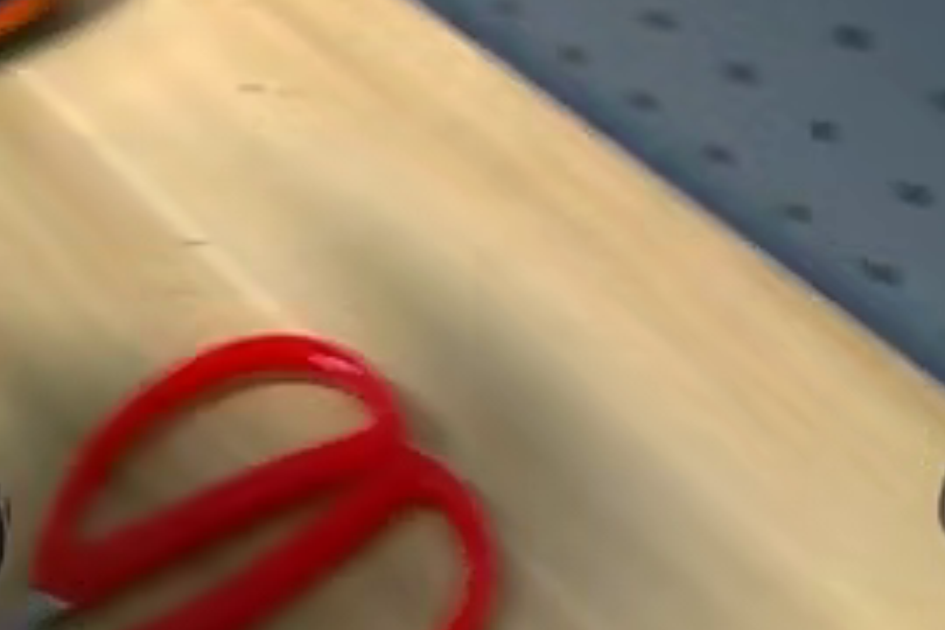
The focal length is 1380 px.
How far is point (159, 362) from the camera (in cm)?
30.7
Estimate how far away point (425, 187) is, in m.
0.336
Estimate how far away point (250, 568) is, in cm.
27.0
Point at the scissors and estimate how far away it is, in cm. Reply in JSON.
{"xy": [358, 481], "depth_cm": 28.5}
